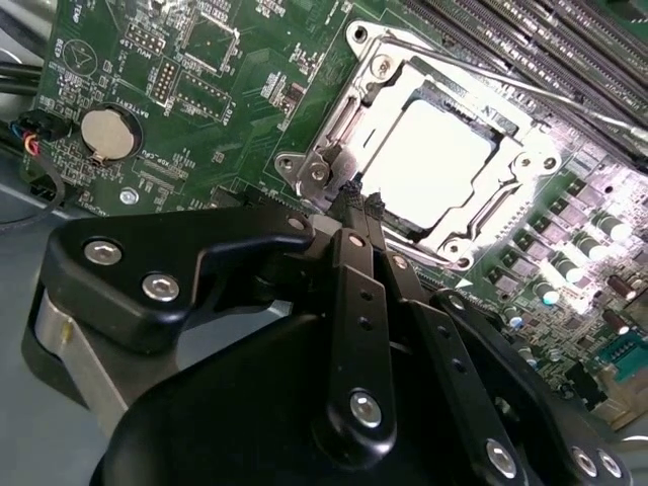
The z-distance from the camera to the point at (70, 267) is 67mm.
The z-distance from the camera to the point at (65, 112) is 156mm.
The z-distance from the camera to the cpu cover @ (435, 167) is 159mm.
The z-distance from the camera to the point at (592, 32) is 141mm.
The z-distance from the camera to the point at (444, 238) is 176mm.
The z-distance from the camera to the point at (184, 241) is 86mm.
